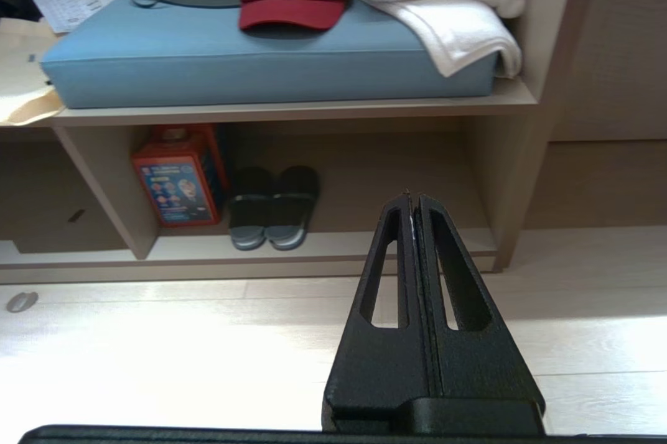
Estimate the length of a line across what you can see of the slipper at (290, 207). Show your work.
Actual size ≈ 9.8 cm
Edges: (272, 202), (312, 213)
Apparent size = √((312 - 272)² + (213 - 202)²) = 41 px
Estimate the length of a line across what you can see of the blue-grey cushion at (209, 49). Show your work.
Actual size ≈ 57.9 cm
Edges: (46, 53), (421, 44)
Apparent size = √((421 - 46)² + (53 - 44)²) = 375 px
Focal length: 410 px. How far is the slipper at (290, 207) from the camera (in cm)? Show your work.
Distance = focal length · actual size / apparent size = 410 · 9.8 / 41 = 98.0 cm
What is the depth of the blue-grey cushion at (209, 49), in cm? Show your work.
Distance = focal length · actual size / apparent size = 410 · 57.9 / 375 = 63.3 cm
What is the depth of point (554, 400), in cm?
73.5
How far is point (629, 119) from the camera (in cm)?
126.3
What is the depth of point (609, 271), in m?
0.946
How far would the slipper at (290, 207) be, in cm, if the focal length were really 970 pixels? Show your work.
Distance = focal length · actual size / apparent size = 970 · 9.8 / 41 = 231.9 cm
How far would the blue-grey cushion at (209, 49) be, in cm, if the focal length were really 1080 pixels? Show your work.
Distance = focal length · actual size / apparent size = 1080 · 57.9 / 375 = 166.8 cm
